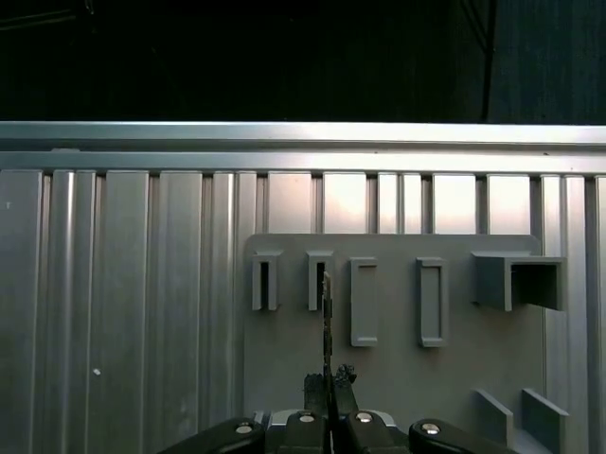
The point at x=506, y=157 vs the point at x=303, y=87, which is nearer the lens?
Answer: the point at x=506, y=157
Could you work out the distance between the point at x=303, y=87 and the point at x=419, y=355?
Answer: 39.7 inches
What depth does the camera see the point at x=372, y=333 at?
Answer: 9.9 inches
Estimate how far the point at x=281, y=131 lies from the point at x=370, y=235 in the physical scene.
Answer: 3.8 inches
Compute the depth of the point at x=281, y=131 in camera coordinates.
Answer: 10.6 inches
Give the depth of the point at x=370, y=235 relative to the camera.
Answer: 10.3 inches
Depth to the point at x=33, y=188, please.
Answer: 10.6 inches
